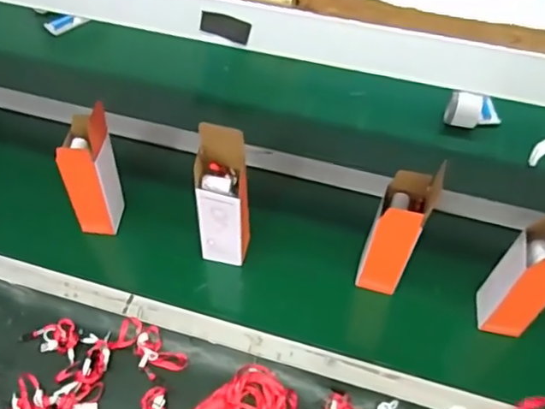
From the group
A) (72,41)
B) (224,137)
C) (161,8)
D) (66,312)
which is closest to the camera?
(161,8)

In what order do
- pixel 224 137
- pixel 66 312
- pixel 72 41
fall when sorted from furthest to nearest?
1. pixel 72 41
2. pixel 66 312
3. pixel 224 137

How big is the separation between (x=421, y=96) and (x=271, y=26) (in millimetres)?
763

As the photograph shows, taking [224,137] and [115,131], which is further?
[115,131]

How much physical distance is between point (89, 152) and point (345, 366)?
1.539 feet

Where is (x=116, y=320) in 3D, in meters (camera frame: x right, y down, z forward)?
(-0.234, 0.174, 0.840)

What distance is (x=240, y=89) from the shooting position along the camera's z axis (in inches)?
69.96

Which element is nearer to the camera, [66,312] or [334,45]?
[334,45]

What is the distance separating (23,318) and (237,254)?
0.337 meters

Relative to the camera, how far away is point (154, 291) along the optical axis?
1.032m

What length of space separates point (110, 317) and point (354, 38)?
0.582 metres

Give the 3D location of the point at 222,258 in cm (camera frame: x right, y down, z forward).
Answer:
(-8.0, 8.6, 89.4)

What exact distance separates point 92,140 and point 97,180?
7.7 centimetres

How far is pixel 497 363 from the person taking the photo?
89.4 centimetres

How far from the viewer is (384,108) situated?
119.6 cm

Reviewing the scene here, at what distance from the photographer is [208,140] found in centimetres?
76.7

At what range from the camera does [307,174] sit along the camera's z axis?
1020 millimetres

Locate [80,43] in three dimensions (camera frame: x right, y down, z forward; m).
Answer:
(-0.562, -0.469, 1.671)

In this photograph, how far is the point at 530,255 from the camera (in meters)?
0.747

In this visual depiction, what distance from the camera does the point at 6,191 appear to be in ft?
5.835

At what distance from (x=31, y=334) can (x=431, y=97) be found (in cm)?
82.2

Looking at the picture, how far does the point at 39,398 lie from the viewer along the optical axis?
2.442ft

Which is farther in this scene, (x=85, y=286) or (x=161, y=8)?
(x=85, y=286)
